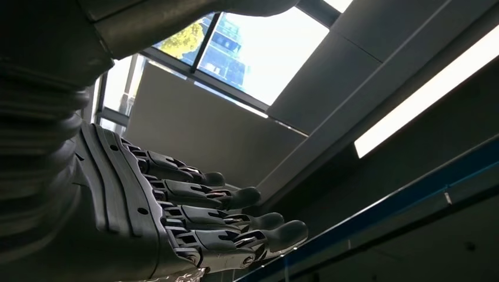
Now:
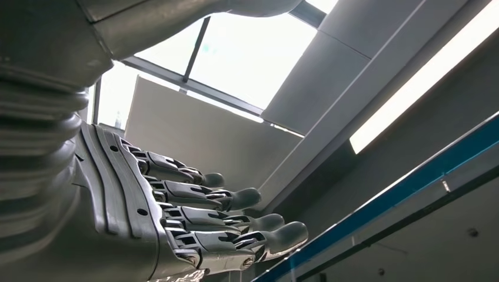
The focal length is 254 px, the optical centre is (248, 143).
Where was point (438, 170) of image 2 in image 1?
[441, 181]
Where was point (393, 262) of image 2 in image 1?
[387, 268]
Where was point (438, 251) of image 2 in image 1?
[434, 261]
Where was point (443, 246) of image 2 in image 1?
[439, 257]
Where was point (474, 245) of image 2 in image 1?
[470, 258]
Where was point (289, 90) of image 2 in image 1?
[296, 88]
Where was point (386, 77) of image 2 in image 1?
[396, 82]
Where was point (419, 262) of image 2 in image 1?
[413, 270]
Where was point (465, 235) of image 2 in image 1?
[462, 248]
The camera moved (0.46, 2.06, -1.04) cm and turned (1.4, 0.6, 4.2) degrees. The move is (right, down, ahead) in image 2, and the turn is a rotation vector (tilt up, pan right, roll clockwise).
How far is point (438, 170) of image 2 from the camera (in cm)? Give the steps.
In image 1: (441, 181)
Lens distortion: small
Corrected for the turn = (441, 181) rotated by (-1.4, -0.6, -4.2) degrees = (440, 173)
Shift in y = 173 - 170 = 3 px, too small to triangulate
Depth: about 146.0 cm
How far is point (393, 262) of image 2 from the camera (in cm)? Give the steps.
In image 1: (387, 268)
Lens distortion: small
Corrected for the turn = (387, 268) rotated by (-1.4, -0.6, -4.2) degrees = (394, 264)
Shift in y = 264 - 262 = 2 px, too small to triangulate
Depth: about 269.1 cm
